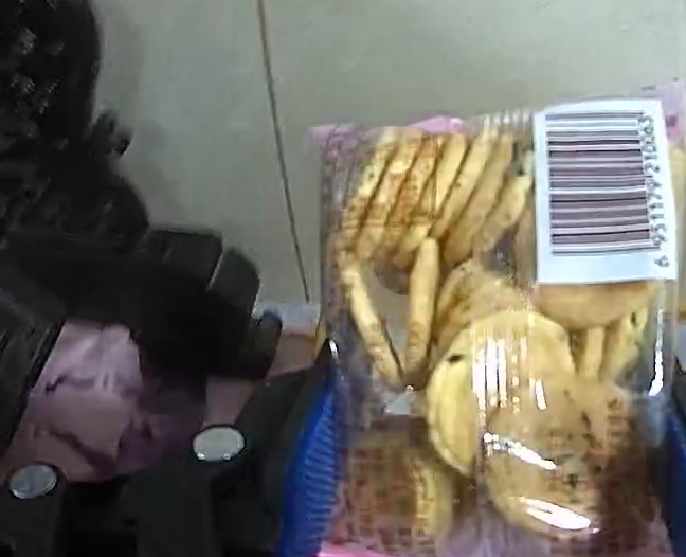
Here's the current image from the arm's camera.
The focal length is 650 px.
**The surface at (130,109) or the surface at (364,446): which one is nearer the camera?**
surface at (364,446)

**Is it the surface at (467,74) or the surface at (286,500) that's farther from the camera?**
surface at (467,74)

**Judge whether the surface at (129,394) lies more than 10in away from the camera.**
Yes.

